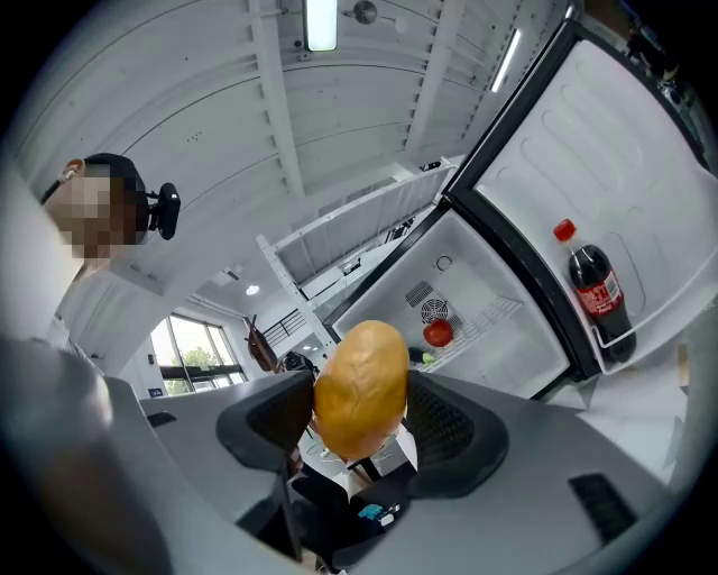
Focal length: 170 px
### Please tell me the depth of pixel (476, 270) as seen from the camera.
42 cm

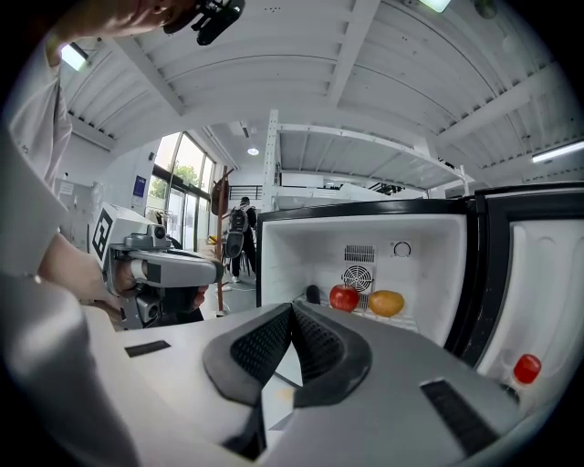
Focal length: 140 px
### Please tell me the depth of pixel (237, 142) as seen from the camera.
451 cm

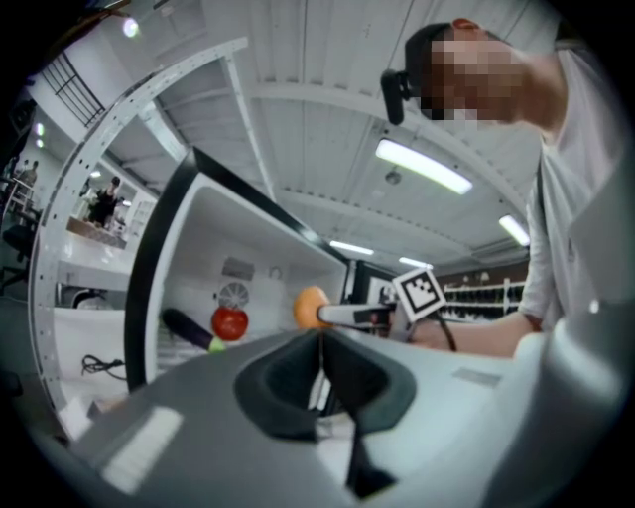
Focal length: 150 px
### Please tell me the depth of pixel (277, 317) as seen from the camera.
46 cm

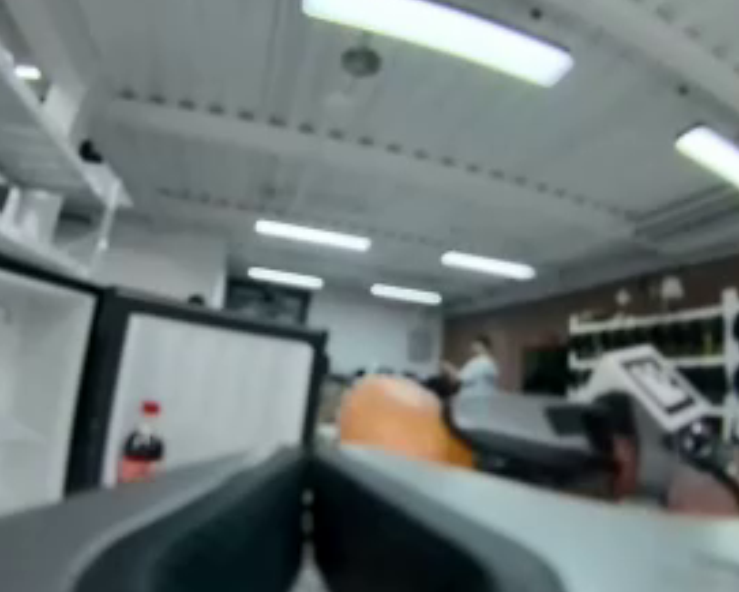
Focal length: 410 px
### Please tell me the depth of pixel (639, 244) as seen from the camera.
410 cm

